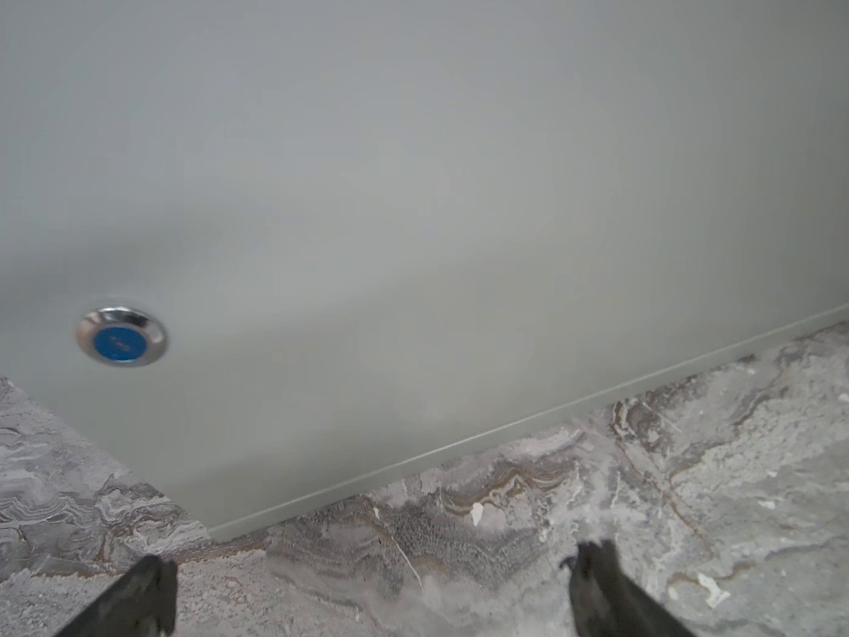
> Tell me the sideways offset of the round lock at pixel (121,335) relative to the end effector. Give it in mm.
81 millimetres to the left
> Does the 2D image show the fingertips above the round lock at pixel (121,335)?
no
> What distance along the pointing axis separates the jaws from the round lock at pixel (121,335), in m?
0.063 metres
